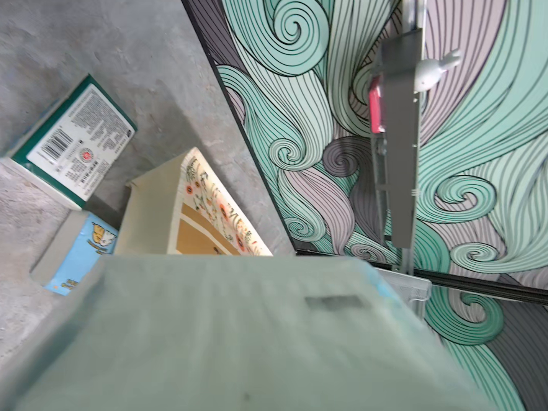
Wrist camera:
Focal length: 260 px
what is distance of the spot at (52, 17) to the camera
Use cm. No need to be exact.
The camera is 30 cm from the spot at (52, 17).
If I'm looking through this camera, how far away is the spot at (135, 15)? Use cm. No need to be exact.
The spot at (135, 15) sits about 41 cm away.
What's the depth to the spot at (476, 235)? Use cm. No need to be exact.
I'd estimate 72 cm.
